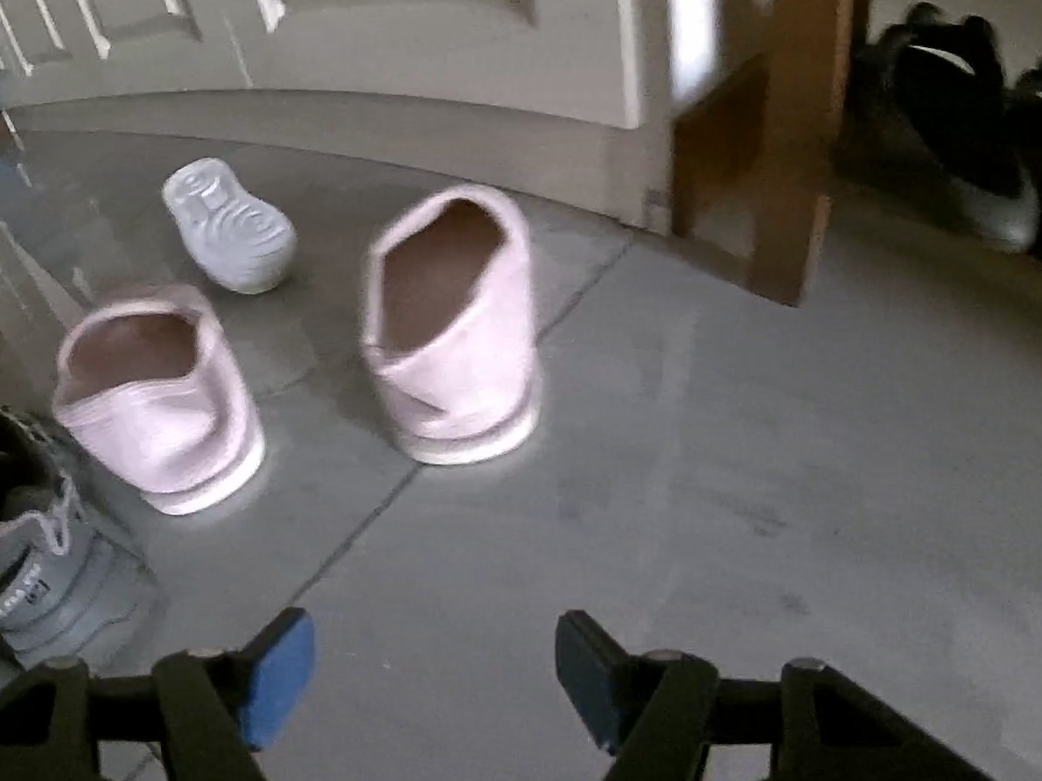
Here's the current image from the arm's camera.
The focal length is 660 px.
Query: After trading the spots of the sneaker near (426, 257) and the white shoe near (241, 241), which way would the sneaker have moved in the picture, left or right?
1) right
2) left
Result: 2
Query: Panning a tight window horizontally from the sneaker toward the white shoe: is that a pan to the left or right?
1) left
2) right
Result: 1
